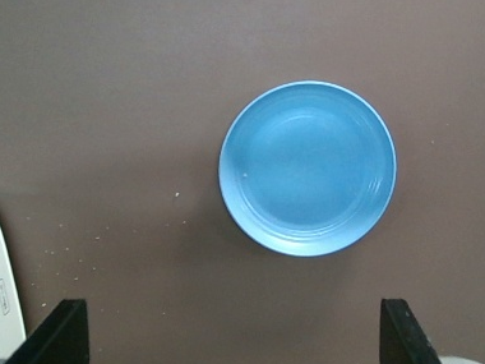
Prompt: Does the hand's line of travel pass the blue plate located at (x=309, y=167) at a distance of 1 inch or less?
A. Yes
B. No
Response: B. No

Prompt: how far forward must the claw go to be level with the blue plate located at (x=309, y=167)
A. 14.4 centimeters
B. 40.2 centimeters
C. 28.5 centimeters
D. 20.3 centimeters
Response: B. 40.2 centimeters

